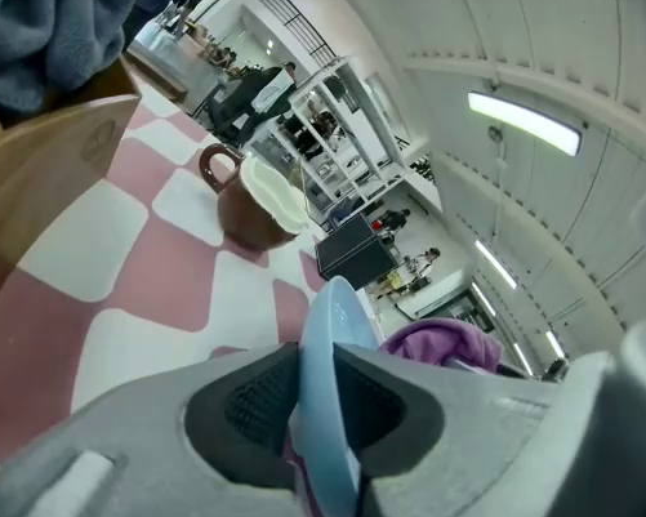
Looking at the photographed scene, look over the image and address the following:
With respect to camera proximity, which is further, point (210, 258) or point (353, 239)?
point (353, 239)

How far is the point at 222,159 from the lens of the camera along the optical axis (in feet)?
0.89

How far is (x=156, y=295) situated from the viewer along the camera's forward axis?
9.8 cm

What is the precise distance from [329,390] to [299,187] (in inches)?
70.15

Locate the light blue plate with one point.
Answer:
(330, 322)

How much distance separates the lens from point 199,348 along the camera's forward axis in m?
0.10

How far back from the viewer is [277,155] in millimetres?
2992

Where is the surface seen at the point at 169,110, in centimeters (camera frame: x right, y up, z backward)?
(-23.7, 23.0, -20.4)

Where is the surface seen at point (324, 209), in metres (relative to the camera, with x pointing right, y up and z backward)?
(0.026, 0.898, -3.498)

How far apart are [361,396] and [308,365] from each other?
0.03 metres

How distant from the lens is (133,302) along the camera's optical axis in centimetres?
8.3

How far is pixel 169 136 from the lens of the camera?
0.18 meters

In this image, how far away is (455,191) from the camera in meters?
3.37

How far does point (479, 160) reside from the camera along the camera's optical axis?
7.758ft

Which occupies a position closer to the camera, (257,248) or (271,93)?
(257,248)

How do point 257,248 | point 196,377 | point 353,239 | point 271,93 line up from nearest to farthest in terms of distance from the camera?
point 196,377 < point 257,248 < point 353,239 < point 271,93

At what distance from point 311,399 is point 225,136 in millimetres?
2140

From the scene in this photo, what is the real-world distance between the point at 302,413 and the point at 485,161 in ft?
11.76
